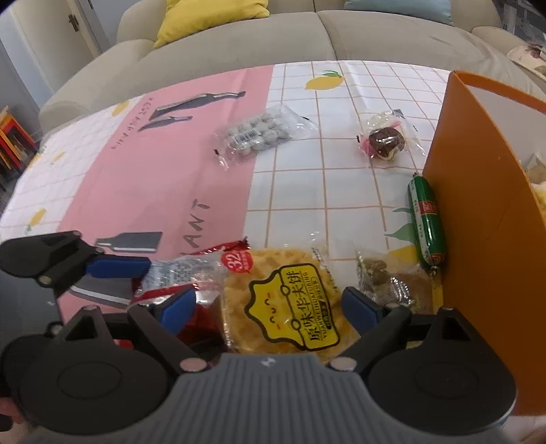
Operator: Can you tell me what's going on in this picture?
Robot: A black gripper is reaching over a table where several wrapped packets are scattered about. The table has a tiled-pattern cover with a pink stripe, and a brown box stands along the right side. A pale sofa with cushions is in the background.
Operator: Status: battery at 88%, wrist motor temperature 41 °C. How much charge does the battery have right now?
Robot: The battery is at 88%.
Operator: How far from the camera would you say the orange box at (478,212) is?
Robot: About 11.4 centimeters from the camera.
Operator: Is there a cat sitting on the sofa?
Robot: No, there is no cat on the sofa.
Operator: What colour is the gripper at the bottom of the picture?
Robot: The gripper is black.
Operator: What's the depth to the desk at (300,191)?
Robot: The desk at (300,191) sits about 23.3 centimeters away.
